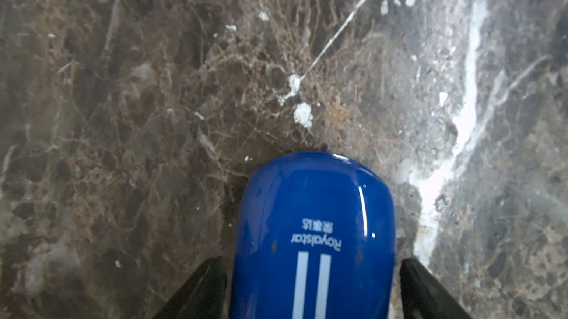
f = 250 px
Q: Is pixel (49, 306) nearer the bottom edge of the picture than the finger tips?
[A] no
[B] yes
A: [B] yes
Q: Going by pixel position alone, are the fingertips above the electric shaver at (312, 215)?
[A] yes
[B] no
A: [B] no
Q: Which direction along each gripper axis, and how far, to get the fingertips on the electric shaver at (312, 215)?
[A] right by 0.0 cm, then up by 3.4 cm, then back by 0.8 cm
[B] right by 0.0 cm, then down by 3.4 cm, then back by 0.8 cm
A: [A] right by 0.0 cm, then up by 3.4 cm, then back by 0.8 cm
